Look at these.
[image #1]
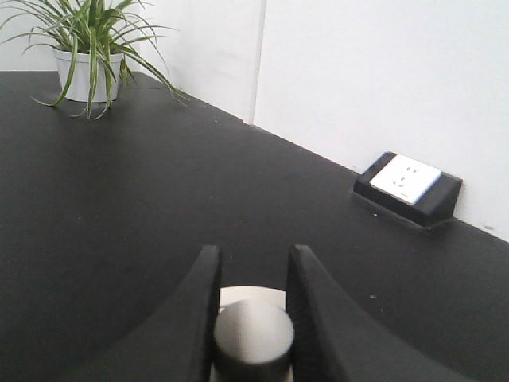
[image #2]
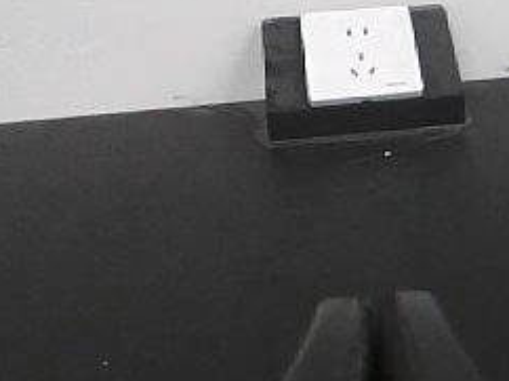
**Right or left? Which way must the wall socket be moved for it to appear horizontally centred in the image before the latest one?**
left

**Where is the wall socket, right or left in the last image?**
right

